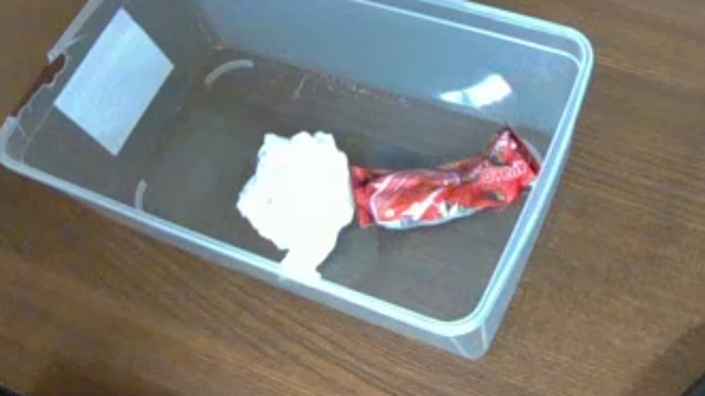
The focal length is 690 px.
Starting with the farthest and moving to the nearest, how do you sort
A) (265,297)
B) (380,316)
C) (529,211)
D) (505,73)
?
1. (265,297)
2. (505,73)
3. (380,316)
4. (529,211)

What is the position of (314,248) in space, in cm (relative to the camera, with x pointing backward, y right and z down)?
(-45.4, -2.3, 3.3)

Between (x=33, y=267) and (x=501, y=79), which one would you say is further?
(x=33, y=267)

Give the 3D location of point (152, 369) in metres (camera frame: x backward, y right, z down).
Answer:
(-0.460, -0.126, 0.111)

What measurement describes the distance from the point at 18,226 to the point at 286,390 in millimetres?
251

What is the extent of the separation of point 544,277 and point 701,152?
135 mm

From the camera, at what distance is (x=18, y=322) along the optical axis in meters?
0.51

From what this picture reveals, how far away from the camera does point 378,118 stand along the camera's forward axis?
1.641 feet

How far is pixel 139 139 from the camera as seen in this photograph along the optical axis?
1.746ft

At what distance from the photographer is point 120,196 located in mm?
522

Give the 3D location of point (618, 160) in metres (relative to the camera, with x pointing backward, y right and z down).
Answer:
(-0.439, 0.175, -0.025)

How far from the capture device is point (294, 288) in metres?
0.44

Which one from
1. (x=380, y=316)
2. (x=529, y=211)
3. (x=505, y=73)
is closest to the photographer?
(x=529, y=211)

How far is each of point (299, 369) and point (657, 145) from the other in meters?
0.27

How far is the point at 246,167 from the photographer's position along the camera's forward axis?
512 mm

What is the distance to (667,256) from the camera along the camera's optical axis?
400 mm

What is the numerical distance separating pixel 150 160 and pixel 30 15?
0.553ft

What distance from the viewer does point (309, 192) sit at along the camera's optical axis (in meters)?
0.46

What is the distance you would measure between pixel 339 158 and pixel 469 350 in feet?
0.49

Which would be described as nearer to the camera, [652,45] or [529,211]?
[529,211]

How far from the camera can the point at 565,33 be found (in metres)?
0.38

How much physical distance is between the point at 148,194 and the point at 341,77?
16.2 centimetres
